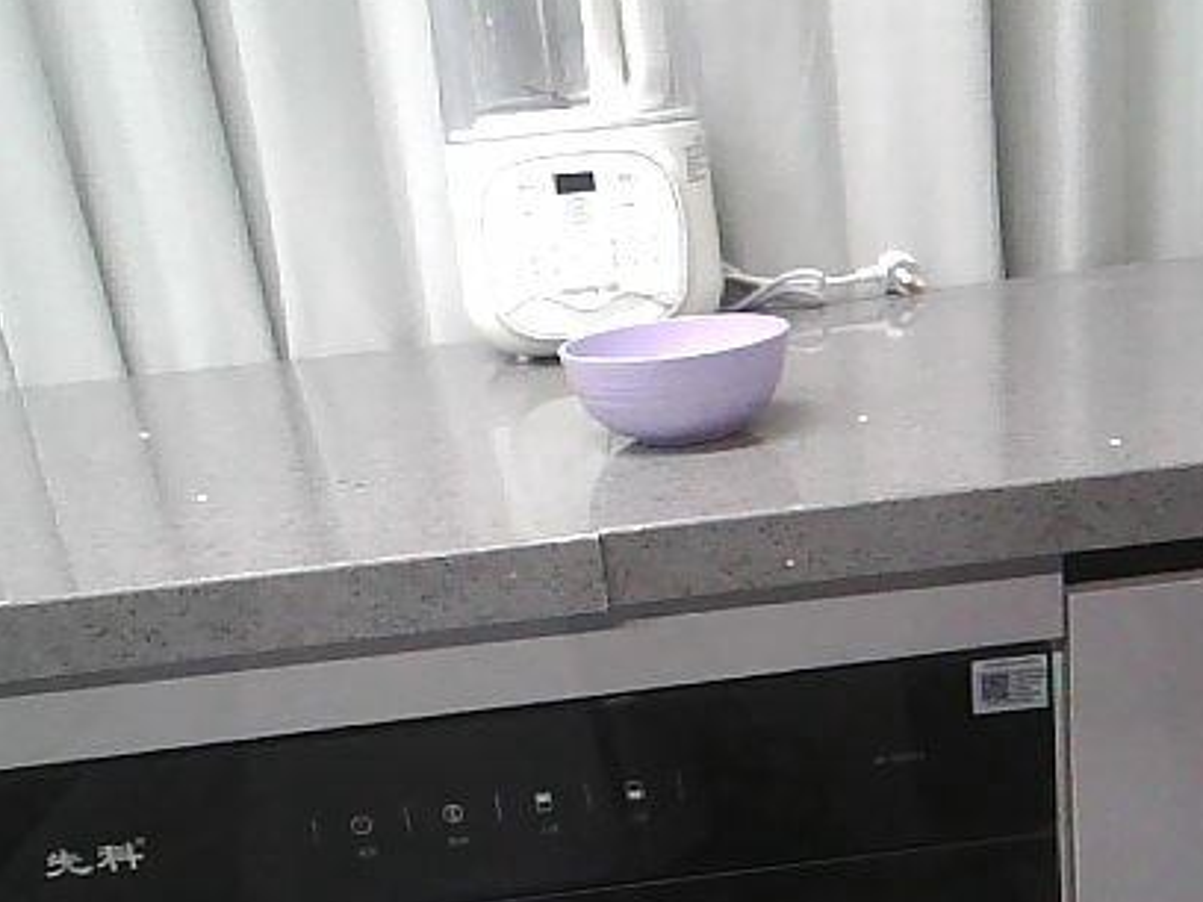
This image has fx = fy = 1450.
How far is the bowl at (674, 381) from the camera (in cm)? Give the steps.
Physical size ≈ 11.6 cm
Edge pixels: (579, 397), (783, 363)
Size in pixels = √((783 - 579)² + (397 - 363)²) = 207 px
Distance = focal length · physical size / size in pixels = 1450 · 11.6 / 207 = 81.3 cm
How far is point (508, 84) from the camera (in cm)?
116.1
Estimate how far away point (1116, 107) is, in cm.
128.4
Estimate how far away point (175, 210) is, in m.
1.245
